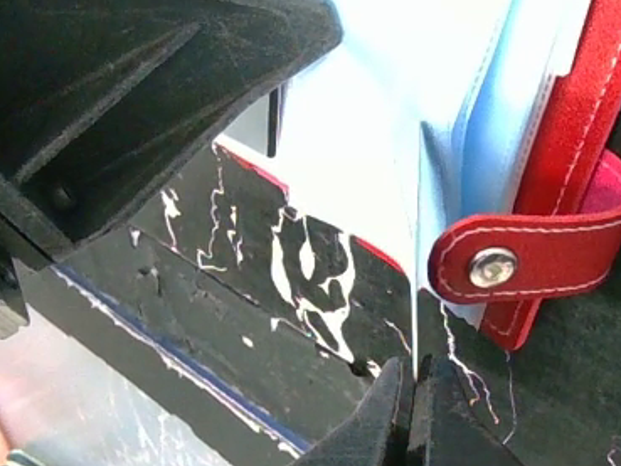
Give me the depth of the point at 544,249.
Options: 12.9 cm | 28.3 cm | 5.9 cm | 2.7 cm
12.9 cm
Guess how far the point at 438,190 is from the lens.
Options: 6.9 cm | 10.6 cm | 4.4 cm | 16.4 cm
16.4 cm
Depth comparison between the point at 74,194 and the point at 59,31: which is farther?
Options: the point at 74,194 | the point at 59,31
the point at 74,194
